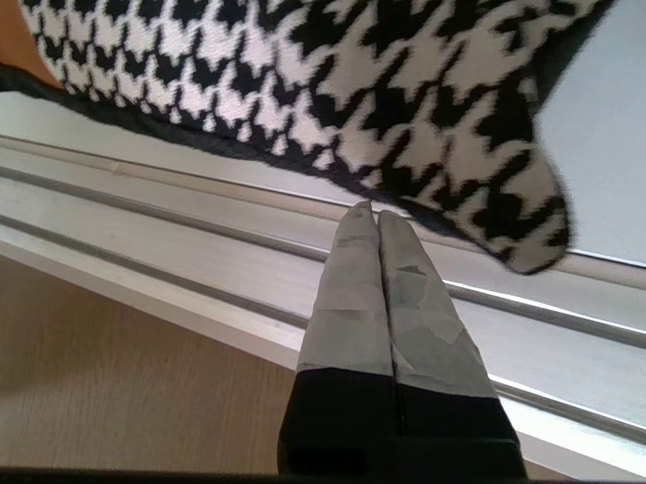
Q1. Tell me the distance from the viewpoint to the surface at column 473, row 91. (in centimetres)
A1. The camera is separated from the surface at column 473, row 91 by 10.9cm.

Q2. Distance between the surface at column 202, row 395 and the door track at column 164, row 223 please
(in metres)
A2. The surface at column 202, row 395 and the door track at column 164, row 223 are 0.162m apart.

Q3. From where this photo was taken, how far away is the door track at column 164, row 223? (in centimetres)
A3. In this image, the depth of the door track at column 164, row 223 is roughly 31.9cm.

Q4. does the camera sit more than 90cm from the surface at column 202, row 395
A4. No

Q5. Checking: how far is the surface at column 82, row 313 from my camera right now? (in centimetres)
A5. The camera is separated from the surface at column 82, row 313 by 45.3cm.

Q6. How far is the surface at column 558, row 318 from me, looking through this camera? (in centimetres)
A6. Relative to the camera, the surface at column 558, row 318 sits at a depth of 21.1cm.

